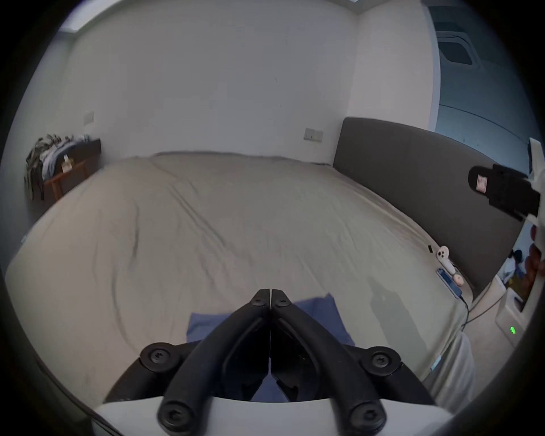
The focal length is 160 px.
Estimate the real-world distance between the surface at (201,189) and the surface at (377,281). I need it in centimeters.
About 66.7 centimeters, straight-line.

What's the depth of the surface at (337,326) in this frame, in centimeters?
That's 23.6 centimeters.

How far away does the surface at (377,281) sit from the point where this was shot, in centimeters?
It's roughly 33.4 centimeters from the lens.

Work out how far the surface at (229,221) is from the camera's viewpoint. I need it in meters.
Roughly 0.447 meters from the viewpoint.

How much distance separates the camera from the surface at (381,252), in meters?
Maybe 0.430 meters.

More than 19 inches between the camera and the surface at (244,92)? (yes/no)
yes

